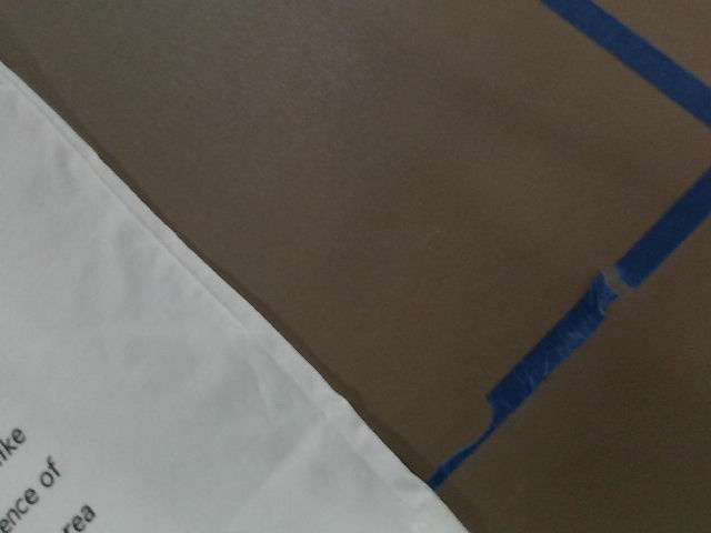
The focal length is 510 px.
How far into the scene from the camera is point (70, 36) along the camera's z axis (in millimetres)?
221

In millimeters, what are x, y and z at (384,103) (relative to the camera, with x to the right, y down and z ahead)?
(10, -59, 190)

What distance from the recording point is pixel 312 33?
19.7 centimetres

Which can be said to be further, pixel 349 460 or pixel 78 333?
pixel 78 333

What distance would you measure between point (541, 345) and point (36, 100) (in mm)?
229

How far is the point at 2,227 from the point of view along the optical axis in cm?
22.1

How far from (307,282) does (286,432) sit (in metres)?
0.056

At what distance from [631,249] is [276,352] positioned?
12.9 centimetres

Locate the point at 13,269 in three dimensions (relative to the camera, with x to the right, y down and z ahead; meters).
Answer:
(-0.146, 0.002, 0.218)

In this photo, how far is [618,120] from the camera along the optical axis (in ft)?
0.564

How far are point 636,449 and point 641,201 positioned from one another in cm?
8.1

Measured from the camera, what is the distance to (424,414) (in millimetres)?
181

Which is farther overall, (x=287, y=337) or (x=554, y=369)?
(x=287, y=337)

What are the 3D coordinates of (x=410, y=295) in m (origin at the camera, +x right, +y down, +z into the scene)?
(0.019, 0.011, 0.184)

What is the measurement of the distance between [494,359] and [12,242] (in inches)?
8.02

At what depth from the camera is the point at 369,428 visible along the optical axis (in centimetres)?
18.5

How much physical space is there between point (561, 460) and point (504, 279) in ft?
0.206

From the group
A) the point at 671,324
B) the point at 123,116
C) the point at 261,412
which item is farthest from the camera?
the point at 123,116

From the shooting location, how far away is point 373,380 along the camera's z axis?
0.186 metres

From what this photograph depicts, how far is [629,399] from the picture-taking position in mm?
167

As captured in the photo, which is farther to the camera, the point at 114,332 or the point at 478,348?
the point at 114,332

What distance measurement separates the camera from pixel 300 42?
198 millimetres

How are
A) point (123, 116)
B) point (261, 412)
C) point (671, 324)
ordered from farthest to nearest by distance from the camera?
1. point (123, 116)
2. point (261, 412)
3. point (671, 324)
